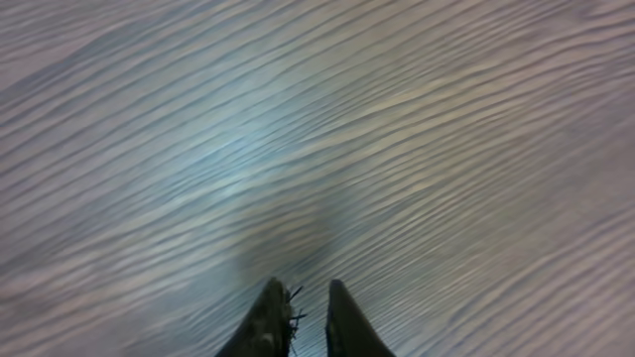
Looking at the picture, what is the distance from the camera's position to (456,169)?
245 mm

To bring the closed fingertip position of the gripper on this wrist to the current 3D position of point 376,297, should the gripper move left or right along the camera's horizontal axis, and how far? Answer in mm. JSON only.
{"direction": "right", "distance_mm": 45}

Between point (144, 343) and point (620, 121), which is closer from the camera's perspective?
point (144, 343)

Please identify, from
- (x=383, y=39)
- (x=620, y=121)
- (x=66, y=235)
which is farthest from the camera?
(x=620, y=121)

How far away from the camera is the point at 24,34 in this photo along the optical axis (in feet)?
0.67

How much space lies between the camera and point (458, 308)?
0.24m

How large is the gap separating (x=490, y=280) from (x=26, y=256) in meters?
0.32

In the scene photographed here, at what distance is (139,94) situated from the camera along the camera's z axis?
0.698ft

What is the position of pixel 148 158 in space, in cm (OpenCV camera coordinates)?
(-11.0, -1.2, 21.2)

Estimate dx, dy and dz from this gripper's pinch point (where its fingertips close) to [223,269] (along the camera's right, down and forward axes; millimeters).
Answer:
(-61, 27, 121)

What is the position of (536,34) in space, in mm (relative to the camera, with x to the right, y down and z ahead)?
(181, -117, 261)

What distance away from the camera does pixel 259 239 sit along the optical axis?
221mm

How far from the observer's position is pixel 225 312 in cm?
21.5

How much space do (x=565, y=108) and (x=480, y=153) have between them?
0.09 meters

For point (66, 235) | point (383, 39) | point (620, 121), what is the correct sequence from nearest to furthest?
point (66, 235) < point (383, 39) < point (620, 121)

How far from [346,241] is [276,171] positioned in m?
0.07

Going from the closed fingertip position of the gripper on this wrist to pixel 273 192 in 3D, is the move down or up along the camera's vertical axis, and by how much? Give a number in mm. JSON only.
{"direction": "up", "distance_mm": 24}

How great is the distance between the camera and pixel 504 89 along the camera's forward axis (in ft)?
0.83

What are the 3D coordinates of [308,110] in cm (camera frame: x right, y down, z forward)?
(-0.5, -4.7, 22.9)

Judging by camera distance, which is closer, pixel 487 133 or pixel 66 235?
pixel 66 235

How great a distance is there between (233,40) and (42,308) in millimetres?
212

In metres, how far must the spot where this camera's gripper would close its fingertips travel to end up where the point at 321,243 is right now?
0.13

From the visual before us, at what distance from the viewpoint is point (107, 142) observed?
0.21 meters

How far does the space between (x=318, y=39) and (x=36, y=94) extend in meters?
0.19

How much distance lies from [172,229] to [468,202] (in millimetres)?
215

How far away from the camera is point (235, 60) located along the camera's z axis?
223mm

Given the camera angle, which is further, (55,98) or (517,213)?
(517,213)
